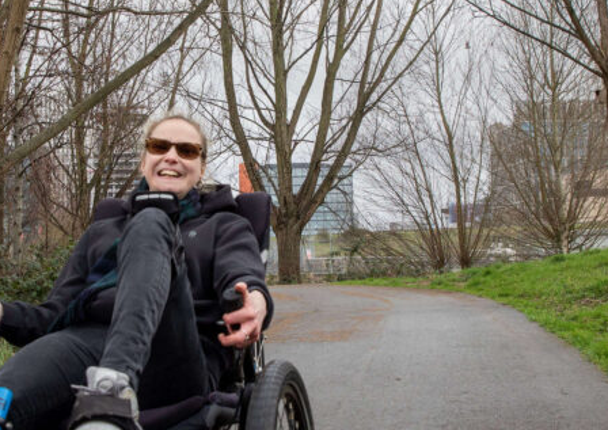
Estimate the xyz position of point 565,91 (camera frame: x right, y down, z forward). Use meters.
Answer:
(8.48, -4.04, 27.58)

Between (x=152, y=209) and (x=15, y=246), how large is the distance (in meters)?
11.1

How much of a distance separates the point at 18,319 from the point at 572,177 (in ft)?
90.2

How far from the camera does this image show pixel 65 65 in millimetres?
12881

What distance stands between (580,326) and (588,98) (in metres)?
21.0

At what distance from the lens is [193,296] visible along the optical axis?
277 centimetres

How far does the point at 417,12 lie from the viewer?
21.0 metres

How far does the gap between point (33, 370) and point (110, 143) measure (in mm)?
11648

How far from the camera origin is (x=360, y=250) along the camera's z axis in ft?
99.8

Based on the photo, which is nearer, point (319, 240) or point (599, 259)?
point (599, 259)

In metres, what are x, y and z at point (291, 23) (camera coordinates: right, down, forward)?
(-0.34, -4.77, 20.69)

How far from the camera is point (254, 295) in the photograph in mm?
2415

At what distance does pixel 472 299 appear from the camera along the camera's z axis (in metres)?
13.6

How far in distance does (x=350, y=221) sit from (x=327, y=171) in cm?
780

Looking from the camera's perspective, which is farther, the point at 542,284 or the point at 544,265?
the point at 544,265

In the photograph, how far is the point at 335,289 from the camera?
1851 centimetres

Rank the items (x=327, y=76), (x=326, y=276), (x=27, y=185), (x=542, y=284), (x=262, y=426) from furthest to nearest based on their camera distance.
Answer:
(x=326, y=276), (x=327, y=76), (x=27, y=185), (x=542, y=284), (x=262, y=426)

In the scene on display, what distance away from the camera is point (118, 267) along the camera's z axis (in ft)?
7.82

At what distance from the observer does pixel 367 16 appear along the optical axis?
21.2 metres

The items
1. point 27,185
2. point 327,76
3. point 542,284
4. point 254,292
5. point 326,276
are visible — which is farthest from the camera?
point 326,276

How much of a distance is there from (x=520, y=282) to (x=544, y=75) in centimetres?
1473

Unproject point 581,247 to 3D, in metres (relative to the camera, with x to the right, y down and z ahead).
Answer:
(9.18, 1.06, 28.26)

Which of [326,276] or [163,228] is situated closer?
[163,228]
